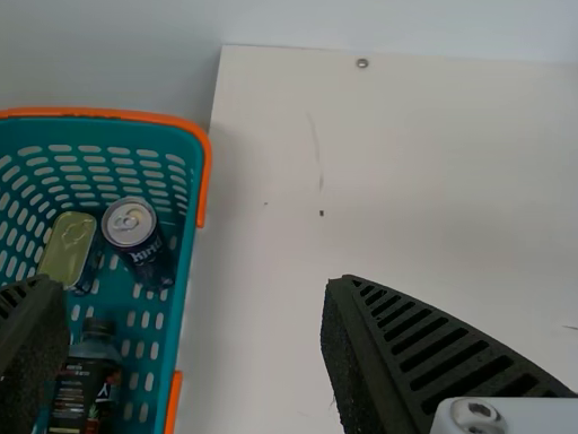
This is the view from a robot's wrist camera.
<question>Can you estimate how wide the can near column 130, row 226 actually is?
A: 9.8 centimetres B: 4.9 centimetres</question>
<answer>B: 4.9 centimetres</answer>
